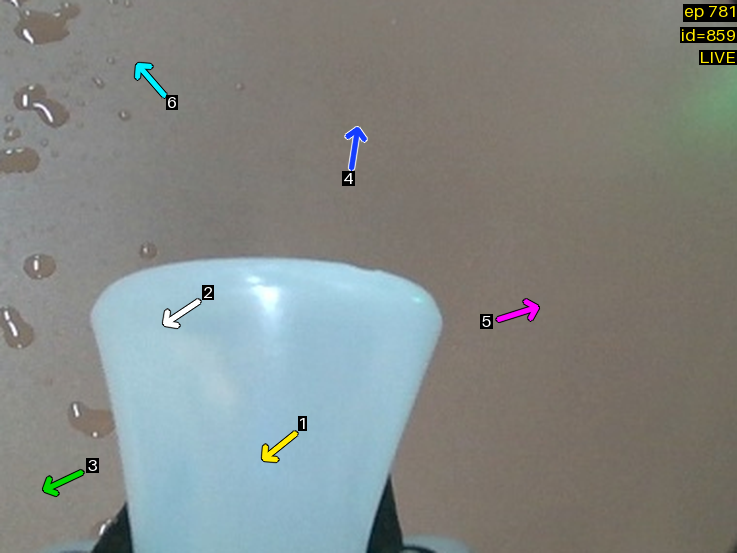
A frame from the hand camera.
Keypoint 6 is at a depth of 35.9 cm.
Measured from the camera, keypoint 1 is 11.8 cm away.
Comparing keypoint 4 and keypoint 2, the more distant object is keypoint 4.
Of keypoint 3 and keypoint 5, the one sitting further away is keypoint 5.
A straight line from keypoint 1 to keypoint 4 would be 29.7 cm long.
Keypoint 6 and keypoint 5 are 24.0 cm apart.
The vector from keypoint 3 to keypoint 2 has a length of 21.4 cm.
